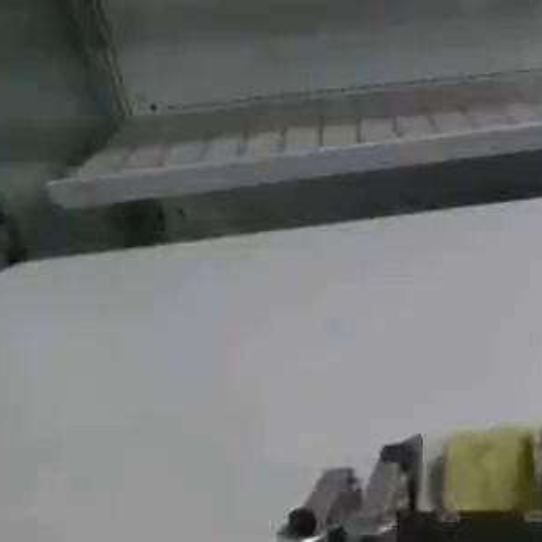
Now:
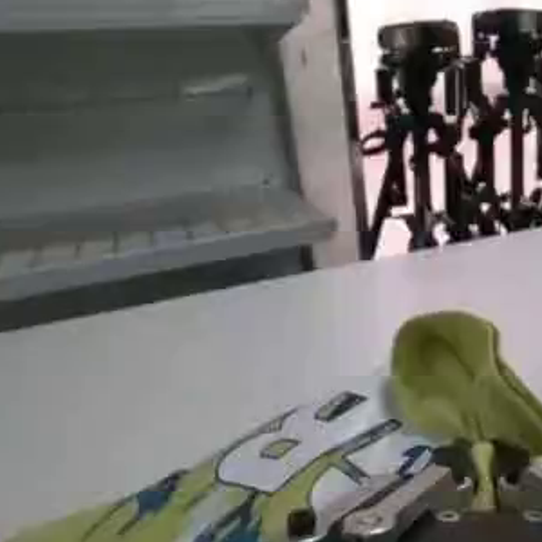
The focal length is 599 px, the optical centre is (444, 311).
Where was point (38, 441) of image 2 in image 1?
out of view
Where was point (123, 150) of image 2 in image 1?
[425, 21]
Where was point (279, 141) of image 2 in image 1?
out of view
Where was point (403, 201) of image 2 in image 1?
out of view
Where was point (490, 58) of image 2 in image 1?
out of view
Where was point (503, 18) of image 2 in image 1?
out of view
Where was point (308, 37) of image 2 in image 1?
out of view
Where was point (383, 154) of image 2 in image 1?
out of view
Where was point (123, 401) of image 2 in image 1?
out of view
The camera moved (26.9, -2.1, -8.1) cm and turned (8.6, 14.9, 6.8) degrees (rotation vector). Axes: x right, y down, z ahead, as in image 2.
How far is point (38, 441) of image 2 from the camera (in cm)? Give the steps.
Same point in image 1: out of view, so can't triangulate
Depth ~ 35.9 cm
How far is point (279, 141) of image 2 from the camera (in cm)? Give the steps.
Same point in image 1: out of view, so can't triangulate
Depth ~ 132.8 cm
